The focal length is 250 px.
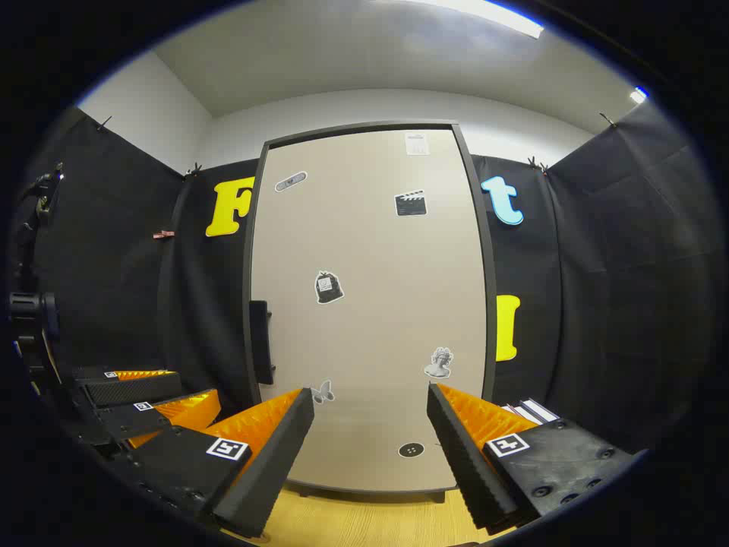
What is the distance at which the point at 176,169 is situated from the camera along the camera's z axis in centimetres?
95.4

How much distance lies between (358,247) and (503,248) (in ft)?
2.542

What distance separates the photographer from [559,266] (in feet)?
2.692

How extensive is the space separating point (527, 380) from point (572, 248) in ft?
2.183

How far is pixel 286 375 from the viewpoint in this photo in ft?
1.069

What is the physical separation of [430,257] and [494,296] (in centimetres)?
10.6

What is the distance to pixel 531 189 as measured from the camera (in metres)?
0.915

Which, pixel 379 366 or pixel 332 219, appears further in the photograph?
pixel 332 219

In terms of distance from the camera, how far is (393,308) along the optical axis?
31.6cm

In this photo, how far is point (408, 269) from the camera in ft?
1.048

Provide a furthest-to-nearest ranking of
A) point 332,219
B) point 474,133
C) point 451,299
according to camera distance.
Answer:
1. point 474,133
2. point 332,219
3. point 451,299

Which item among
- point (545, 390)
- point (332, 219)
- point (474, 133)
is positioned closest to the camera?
point (332, 219)

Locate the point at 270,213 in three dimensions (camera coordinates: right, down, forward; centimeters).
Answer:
(-15.6, -11.5, 37.4)

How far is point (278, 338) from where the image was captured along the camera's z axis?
0.337 metres

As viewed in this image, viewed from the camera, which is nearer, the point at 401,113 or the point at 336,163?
the point at 336,163

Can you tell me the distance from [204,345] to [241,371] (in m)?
0.208

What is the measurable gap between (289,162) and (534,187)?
3.739 ft

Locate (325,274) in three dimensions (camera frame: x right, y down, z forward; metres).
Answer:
(-0.055, 0.002, 0.340)

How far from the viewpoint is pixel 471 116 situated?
109.3cm

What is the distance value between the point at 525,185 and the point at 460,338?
1078 millimetres

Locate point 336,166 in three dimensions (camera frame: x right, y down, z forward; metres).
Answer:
(-0.045, -0.199, 0.363)

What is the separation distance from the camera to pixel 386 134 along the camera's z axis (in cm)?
35.6

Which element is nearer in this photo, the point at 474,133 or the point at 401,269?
the point at 401,269
